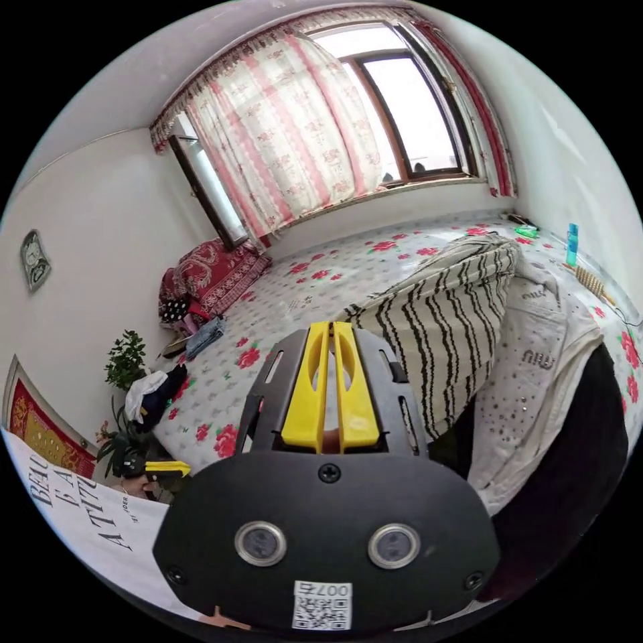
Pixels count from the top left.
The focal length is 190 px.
| pixel 413,189 depth estimate | 5.2 feet |
| pixel 463,200 distance from viewpoint | 4.9 feet |
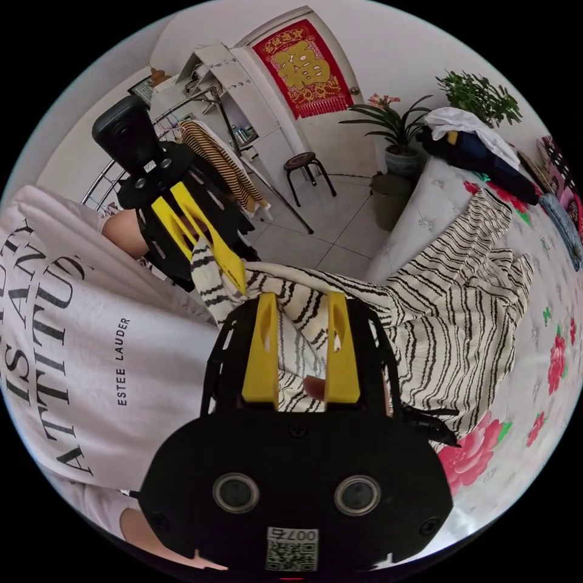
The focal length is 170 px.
| pixel 274,247 depth estimate | 7.0 feet |
| pixel 331,398 distance from viewpoint | 0.2 feet |
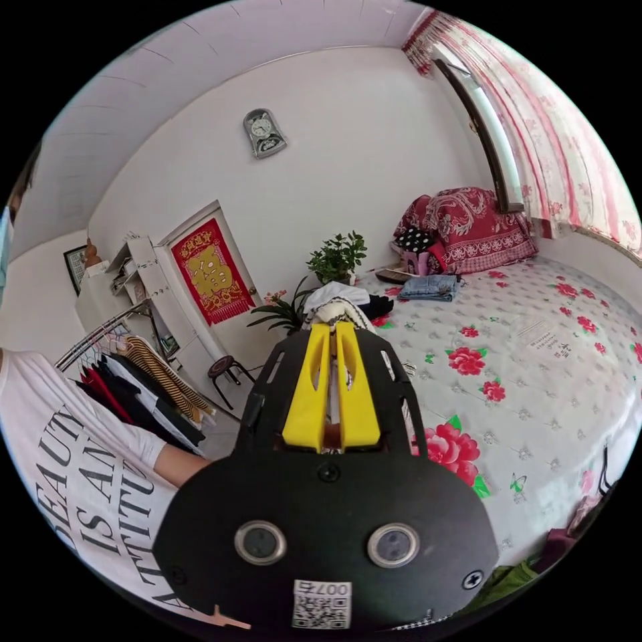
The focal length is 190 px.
| pixel 198,206 depth estimate | 5.4 feet |
| pixel 375,163 distance from viewpoint | 4.8 feet |
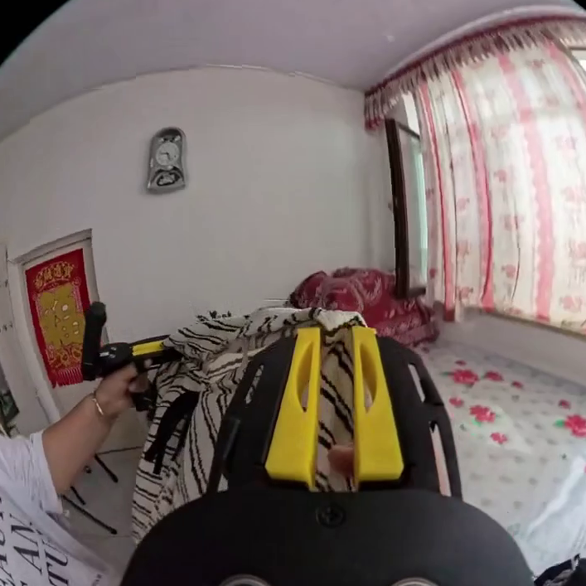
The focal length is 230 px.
| pixel 331,202 depth estimate | 7.8 feet |
| pixel 312,238 distance from viewpoint | 7.8 feet |
